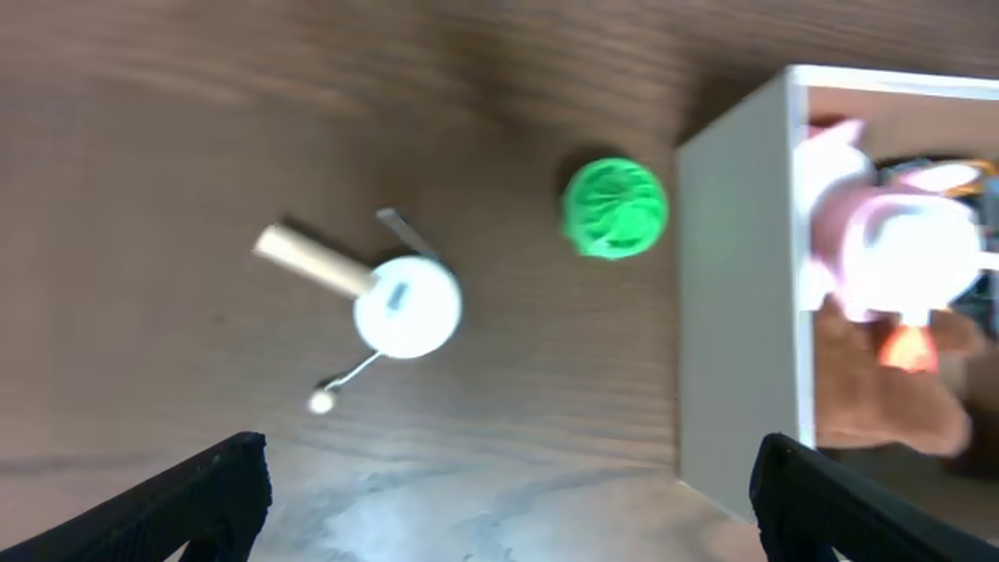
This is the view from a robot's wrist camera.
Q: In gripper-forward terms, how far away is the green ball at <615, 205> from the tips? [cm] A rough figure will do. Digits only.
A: 18
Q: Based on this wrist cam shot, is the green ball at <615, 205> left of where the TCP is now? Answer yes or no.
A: no
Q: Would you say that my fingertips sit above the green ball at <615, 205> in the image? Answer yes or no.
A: no
